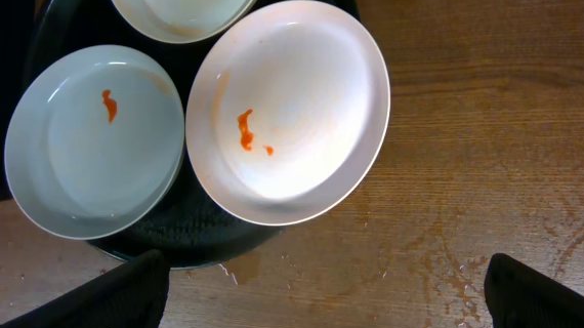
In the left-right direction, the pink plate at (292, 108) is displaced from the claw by 0.030 m to the left.
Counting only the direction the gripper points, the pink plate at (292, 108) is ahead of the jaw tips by 0.209 m.
